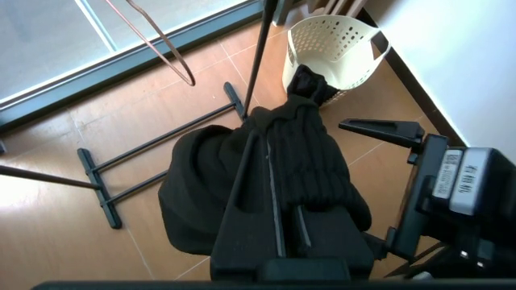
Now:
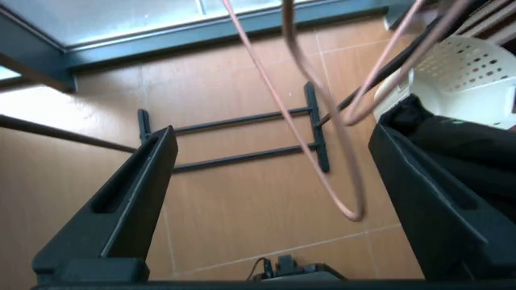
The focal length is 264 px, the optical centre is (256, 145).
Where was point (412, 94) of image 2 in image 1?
[301, 65]
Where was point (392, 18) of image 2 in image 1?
[277, 16]
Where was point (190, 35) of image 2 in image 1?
[109, 71]
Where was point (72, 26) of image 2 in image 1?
out of view
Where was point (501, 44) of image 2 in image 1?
[356, 16]
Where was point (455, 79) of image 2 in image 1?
[335, 49]
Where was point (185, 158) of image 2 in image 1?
[136, 179]
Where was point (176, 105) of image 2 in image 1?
[113, 135]
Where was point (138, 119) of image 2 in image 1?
[79, 159]
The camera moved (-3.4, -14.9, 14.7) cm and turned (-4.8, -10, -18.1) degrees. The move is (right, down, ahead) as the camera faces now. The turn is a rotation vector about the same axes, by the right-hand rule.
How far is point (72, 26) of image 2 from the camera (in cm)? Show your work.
In image 1: out of view, so can't triangulate
Depth: about 109.1 cm
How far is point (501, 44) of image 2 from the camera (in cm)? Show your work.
In image 1: (356, 16)
Lens distortion: small
Corrected for the turn = (356, 16) rotated by (4.8, 10, 18.1) degrees = (464, 24)
Parallax in x = 464 - 501 = -37 px
Pixels from centre = 464 - 256 = 208 px
Depth = (focal length * move right - pixels from centre * move ahead) / parallax = (264 * (-3.4) - 208 * 14.7) / (-37) = (-897.6 - 3057.6) / (-37) = -3955.2 / (-37) = 106.9 cm
